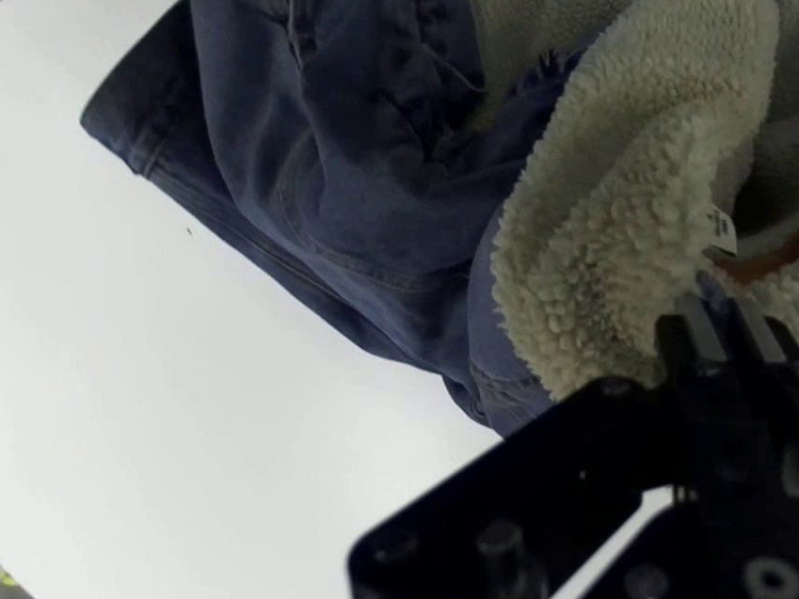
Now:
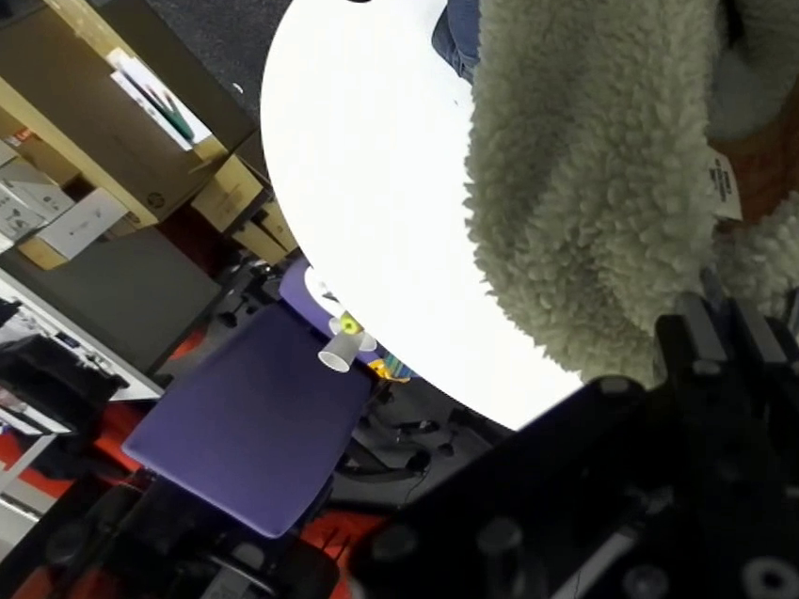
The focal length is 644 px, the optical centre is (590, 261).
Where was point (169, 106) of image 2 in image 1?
out of view
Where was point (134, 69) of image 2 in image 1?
out of view
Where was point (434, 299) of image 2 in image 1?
[134, 527]
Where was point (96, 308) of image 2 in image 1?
out of view
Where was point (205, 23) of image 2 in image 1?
out of view
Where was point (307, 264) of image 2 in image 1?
out of view
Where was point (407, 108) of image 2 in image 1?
[110, 231]
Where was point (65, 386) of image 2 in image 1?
out of view
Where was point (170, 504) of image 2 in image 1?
out of view
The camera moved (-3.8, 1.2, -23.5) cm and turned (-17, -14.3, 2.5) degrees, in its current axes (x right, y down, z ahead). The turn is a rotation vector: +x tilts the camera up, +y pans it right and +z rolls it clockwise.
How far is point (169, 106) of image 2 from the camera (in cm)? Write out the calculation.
Match in image 1: out of view, so can't triangulate
Depth by eye ≈ 194.9 cm
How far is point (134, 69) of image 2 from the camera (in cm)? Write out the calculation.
Match in image 1: out of view, so can't triangulate
Depth by eye ≈ 188.6 cm
